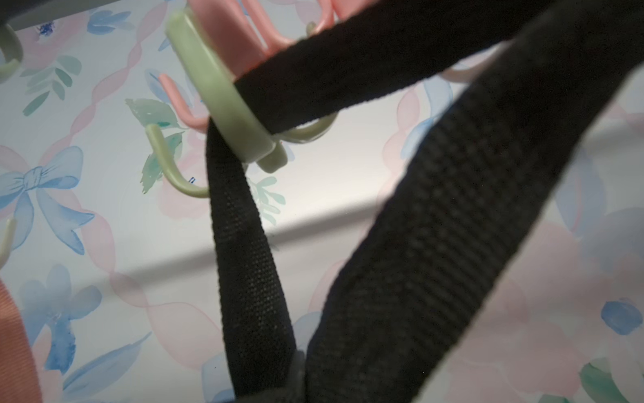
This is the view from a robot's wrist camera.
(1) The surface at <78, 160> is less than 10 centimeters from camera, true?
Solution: no
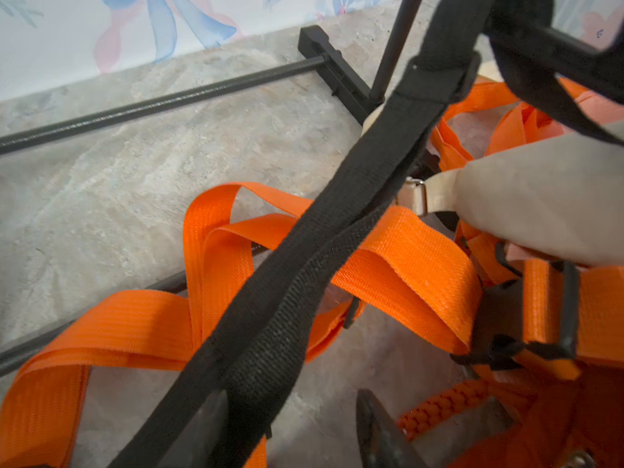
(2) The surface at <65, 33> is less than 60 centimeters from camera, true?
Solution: yes
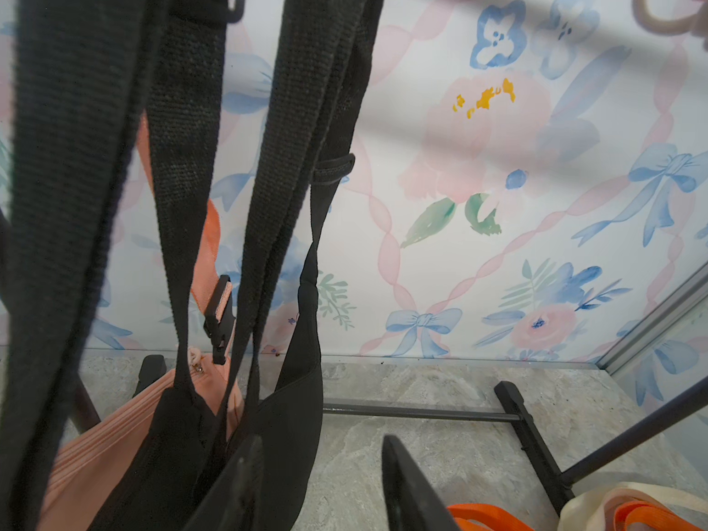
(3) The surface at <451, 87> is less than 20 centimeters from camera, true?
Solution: no
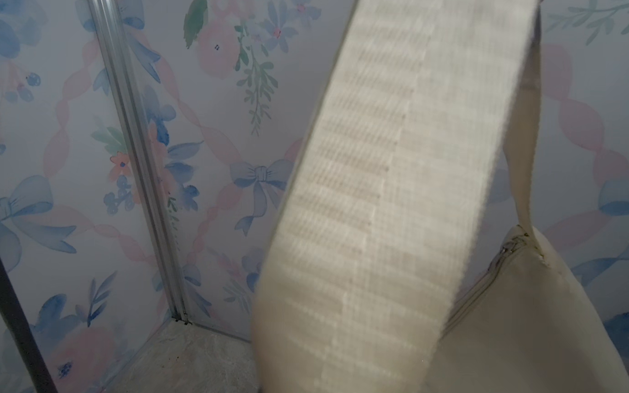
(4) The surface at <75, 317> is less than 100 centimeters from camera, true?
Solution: yes
